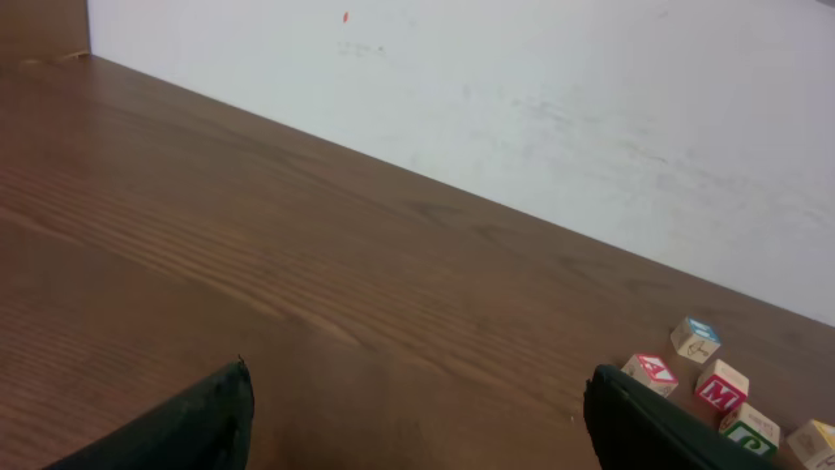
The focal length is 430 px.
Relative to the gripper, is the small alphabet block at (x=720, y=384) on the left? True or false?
false
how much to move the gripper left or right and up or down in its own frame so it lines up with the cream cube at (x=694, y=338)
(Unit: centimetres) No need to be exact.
28 centimetres to the right, then 21 centimetres down
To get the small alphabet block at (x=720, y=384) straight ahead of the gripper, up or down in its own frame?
down
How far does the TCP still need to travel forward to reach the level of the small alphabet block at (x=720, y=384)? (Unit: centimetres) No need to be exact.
21 centimetres
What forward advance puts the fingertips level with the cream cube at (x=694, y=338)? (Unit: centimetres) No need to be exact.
27 centimetres
